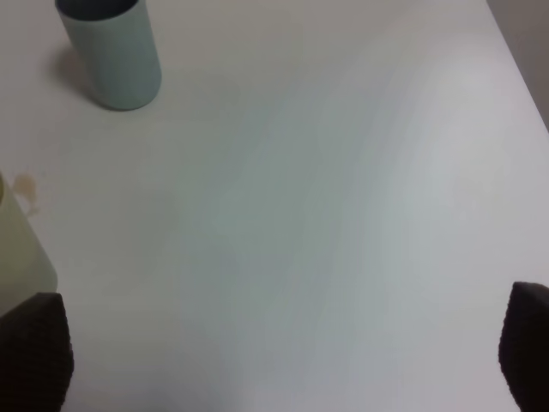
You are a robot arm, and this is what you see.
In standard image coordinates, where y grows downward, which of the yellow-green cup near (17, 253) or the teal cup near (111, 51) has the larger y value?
The yellow-green cup

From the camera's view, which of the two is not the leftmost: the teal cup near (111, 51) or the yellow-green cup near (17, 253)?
The teal cup

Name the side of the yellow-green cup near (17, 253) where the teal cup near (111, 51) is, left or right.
Right

